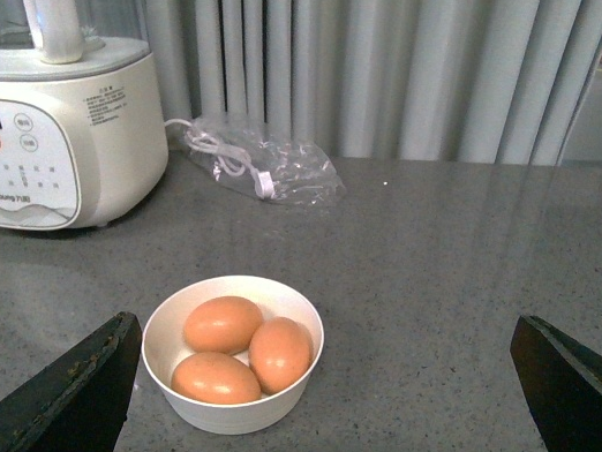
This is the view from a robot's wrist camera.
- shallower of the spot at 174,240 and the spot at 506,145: the spot at 174,240
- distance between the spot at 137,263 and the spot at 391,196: 0.326 meters
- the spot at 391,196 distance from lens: 0.600 meters
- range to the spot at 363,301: 0.410 meters
